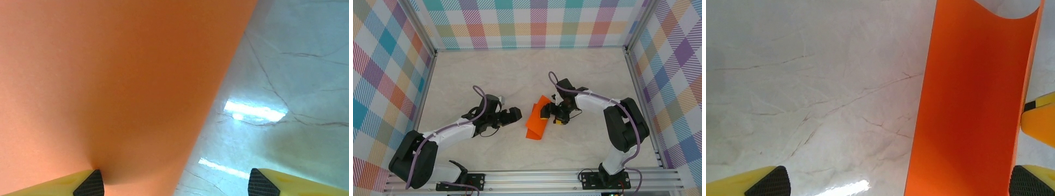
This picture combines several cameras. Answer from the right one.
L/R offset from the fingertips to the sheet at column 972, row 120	Right: 63 mm
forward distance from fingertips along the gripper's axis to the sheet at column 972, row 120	111 mm
